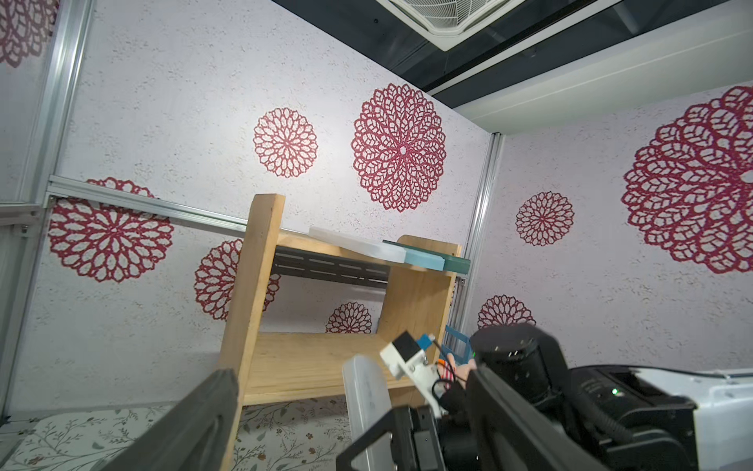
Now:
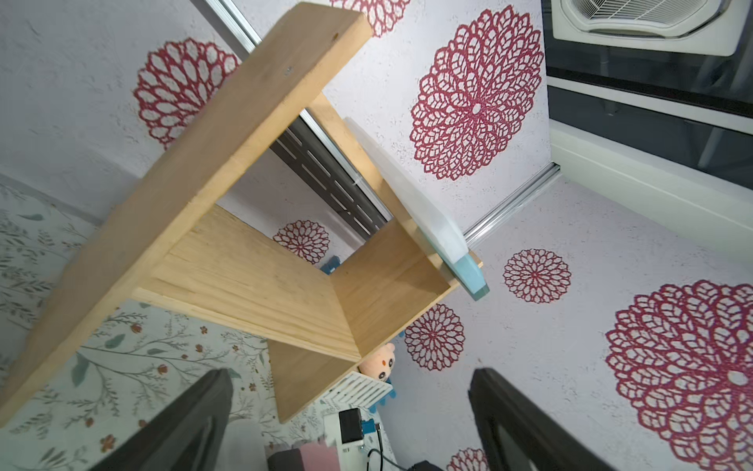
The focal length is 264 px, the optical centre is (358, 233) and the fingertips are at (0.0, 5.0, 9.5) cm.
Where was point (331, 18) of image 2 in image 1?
[266, 200]
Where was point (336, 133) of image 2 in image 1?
[297, 245]
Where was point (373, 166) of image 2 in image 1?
[328, 244]
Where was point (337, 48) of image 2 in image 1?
[274, 214]
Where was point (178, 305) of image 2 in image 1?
[272, 395]
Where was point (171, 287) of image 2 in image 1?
[264, 390]
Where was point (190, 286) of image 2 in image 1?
[274, 383]
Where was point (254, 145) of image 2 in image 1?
[262, 279]
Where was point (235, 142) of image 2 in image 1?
[255, 283]
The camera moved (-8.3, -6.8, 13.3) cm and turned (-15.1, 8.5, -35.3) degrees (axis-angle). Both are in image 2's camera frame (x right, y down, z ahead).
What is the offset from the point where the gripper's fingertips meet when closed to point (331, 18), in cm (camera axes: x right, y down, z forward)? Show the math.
Same point in image 1: (266, 200)
Lens distortion: small
With the camera's turn undone = (266, 200) rotated by (15.1, -8.5, 35.3) degrees = (276, 55)
Shift in x = 276 - 331 = -55 px
Pixels from centre = 276 - 358 = -82 px
Depth = (focal length × move right - pixels from centre × move ahead) / shift = (264 × (-8.3) - (-82) × 13.3) / (-55) = (-2191.2 - (-1090.6)) / (-55) = -1100.6 / (-55) = 20.0 cm
Right of the camera ≈ -2.0 cm
Down from the camera ≈ -15.3 cm
Offset = (right, down, depth) - fingertips = (-2.0, -15.3, 20.0) - (0.0, 5.0, 9.5) = (-2.0, -20.3, 10.5) cm
Between the fingers? no
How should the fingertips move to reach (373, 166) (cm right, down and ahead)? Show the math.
Same point in image 1: (328, 244)
Lens distortion: small
With the camera's turn undone = (328, 244) rotated by (15.1, -8.5, 35.3) degrees = (309, 144)
Shift in x = 309 - 373 = -64 px
Pixels from centre = 309 - 358 = -49 px
Depth = (focal length × move right - pixels from centre × move ahead) / shift = (264 × (-8.3) - (-49) × 13.3) / (-64) = (-2191.2 - (-651.7)) / (-64) = -1539.5 / (-64) = 24.1 cm
Right of the camera ≈ 1.4 cm
Down from the camera ≈ -5.8 cm
Offset = (right, down, depth) - fingertips = (1.4, -5.8, 24.1) - (0.0, 5.0, 9.5) = (1.4, -10.8, 14.6) cm
Between the fingers? no
